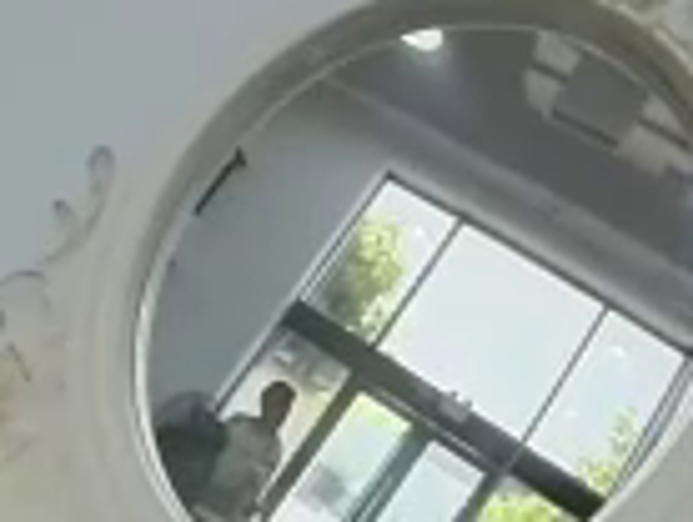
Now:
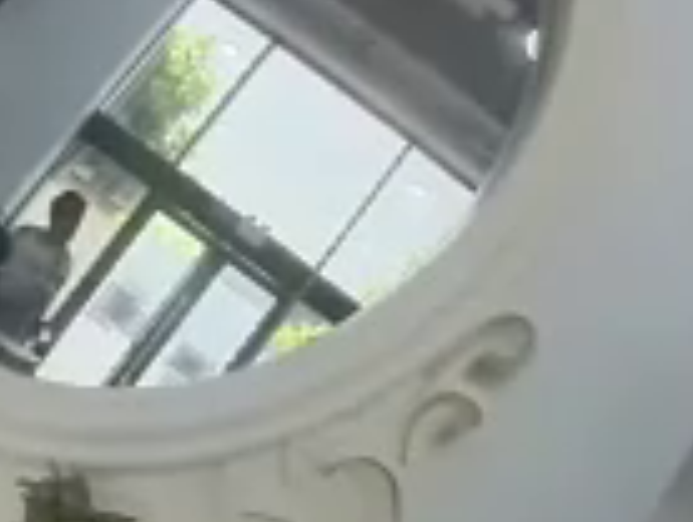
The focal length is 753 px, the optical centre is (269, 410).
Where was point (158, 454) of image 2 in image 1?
out of view
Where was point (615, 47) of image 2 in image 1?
out of view
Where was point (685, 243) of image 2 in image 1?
out of view
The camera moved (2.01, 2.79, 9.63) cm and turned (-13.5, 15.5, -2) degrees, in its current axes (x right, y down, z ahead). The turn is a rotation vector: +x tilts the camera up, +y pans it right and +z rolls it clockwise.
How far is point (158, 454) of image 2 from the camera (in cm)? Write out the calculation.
Same point in image 1: out of view, so can't triangulate
Depth by eye ≈ 44.5 cm
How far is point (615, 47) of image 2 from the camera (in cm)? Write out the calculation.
Same point in image 1: out of view, so can't triangulate
Depth by eye ≈ 48.3 cm
